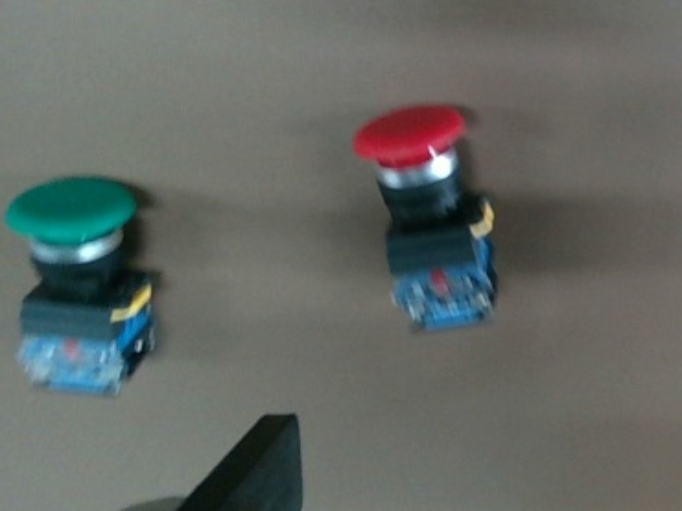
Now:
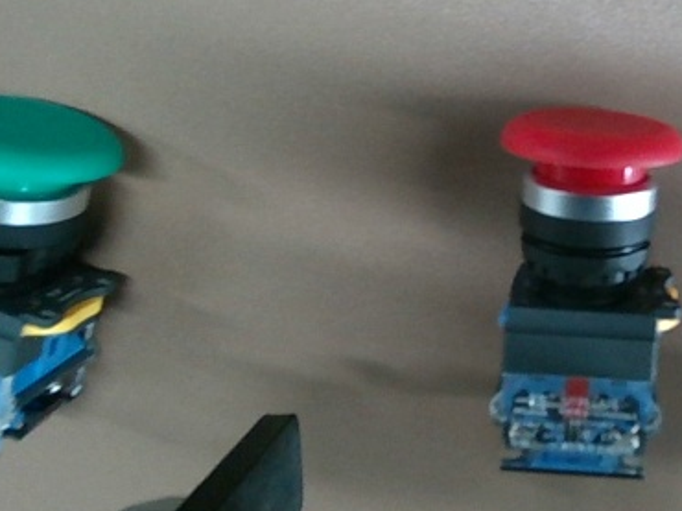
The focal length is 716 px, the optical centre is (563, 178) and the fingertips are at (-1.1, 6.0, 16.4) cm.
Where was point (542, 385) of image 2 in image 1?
[418, 281]
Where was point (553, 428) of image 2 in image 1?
[432, 305]
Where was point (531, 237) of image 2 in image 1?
[389, 201]
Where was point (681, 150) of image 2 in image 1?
[460, 124]
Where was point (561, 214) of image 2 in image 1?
[399, 186]
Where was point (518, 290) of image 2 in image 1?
[391, 230]
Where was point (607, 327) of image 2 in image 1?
[445, 240]
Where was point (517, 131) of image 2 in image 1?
[360, 142]
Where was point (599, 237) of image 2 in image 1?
[424, 193]
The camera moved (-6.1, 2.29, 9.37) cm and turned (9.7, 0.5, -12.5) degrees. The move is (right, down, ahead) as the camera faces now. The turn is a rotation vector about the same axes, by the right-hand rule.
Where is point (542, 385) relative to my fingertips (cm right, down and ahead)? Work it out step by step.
In image 1: (418, 281)
Lens distortion: small
With the camera's turn undone = (418, 281) rotated by (-9.7, -0.5, 12.5) degrees = (373, 372)
Parallax in x = 373 − 542 = -169 px
Pixels from centre = 373 − 563 = -190 px
Depth = (focal length × move right − pixels from centre × move ahead) / parallax = (716 × (-6.1) − (-190) × 9.37) / (-169) = (-4367.6 − (-1780.3)) / (-169) = -2587.3 / (-169) = 15.3 cm
Right of the camera = (x − centre x) × depth / focal length = (542 − 563) × 15.3 / 716 = -0.4 cm
Down from the camera = (y − centre y) × depth / focal length = (385 − 178) × 15.3 / 716 = 4.4 cm
Offset = (right, down, depth) − fingertips = (-0.4, 4.4, 15.3) − (-1.1, 6.0, 16.4) = (0.7, -1.6, -1.1) cm
Would the fingertips close on that exact spot? maybe
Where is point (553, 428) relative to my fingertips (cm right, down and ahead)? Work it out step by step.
In image 1: (432, 305)
Lens distortion: small
With the camera's turn undone = (432, 305) rotated by (-9.7, -0.5, 12.5) degrees = (381, 400)
Parallax in x = 381 − 553 = -172 px
Pixels from centre = 381 − 563 = -182 px
Depth = (focal length × move right − pixels from centre × move ahead) / parallax = (716 × (-6.1) − (-182) × 9.37) / (-172) = (-4367.6 − (-1705.34)) / (-172) = -2662.26 / (-172) = 15.5 cm
Right of the camera = (x − centre x) × depth / focal length = (553 − 563) × 15.5 / 716 = -0.2 cm
Down from the camera = (y − centre y) × depth / focal length = (428 − 178) × 15.5 / 716 = 5.4 cm
Offset = (right, down, depth) − fingertips = (-0.2, 5.4, 15.5) − (-1.1, 6.0, 16.4) = (0.9, -0.6, -0.9) cm
Would the fingertips close on that exact spot? yes
